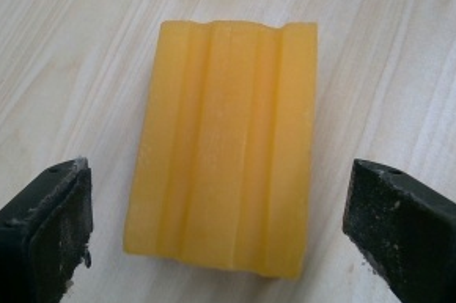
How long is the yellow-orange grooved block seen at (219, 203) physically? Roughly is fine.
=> around 101 millimetres
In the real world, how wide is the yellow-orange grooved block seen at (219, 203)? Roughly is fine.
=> around 68 millimetres
